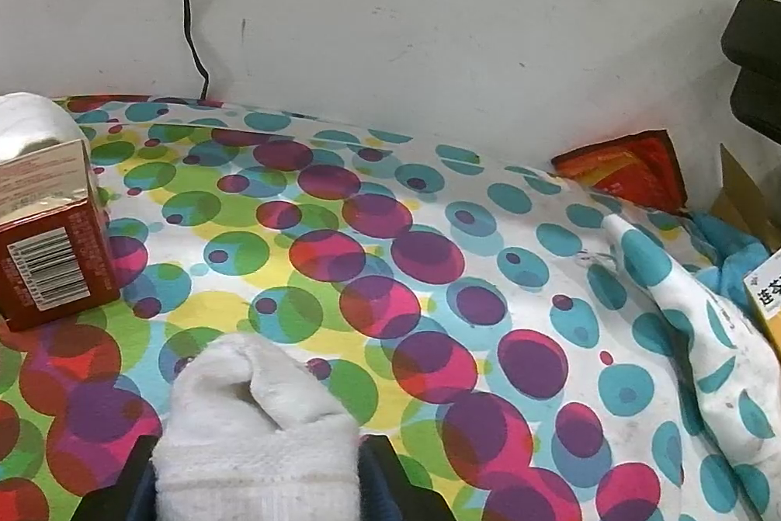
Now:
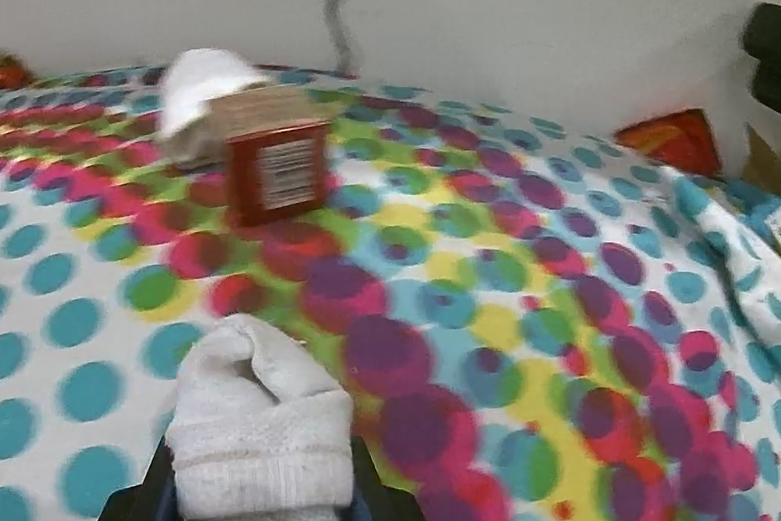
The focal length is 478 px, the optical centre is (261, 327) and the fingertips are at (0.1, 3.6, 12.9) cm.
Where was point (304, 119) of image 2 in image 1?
[62, 200]
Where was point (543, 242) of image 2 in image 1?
[413, 341]
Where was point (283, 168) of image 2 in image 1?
[42, 265]
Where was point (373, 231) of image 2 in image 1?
[168, 336]
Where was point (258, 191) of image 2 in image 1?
[18, 293]
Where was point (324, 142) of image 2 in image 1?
[110, 216]
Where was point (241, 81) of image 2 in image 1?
[30, 140]
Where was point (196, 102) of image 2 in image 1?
out of view
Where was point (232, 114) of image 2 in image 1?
out of view
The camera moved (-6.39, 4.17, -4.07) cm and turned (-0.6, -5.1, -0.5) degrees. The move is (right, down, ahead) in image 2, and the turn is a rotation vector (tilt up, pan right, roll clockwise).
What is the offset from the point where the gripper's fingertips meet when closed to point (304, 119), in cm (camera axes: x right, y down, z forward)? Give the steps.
Match in image 1: (62, 200)
Lens distortion: too large to triangulate
Depth by eye ≈ 17.4 cm
Right of the camera ≈ 1.7 cm
Down from the camera ≈ -8.1 cm
From the fingertips = (right, down, depth) - fingertips = (1.7, -8.1, 17.4) - (0.1, 3.6, 12.9) = (1.6, -11.7, 4.5) cm
Between the fingers? no
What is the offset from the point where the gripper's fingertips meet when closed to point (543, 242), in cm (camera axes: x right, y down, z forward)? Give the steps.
Match in image 1: (413, 341)
Lens distortion: too large to triangulate
Depth by eye ≈ 18.6 cm
Right of the camera ≈ 12.7 cm
Down from the camera ≈ -3.8 cm
From the fingertips = (right, down, depth) - fingertips = (12.7, -3.8, 18.6) - (0.1, 3.6, 12.9) = (12.6, -7.4, 5.7) cm
Between the fingers? no
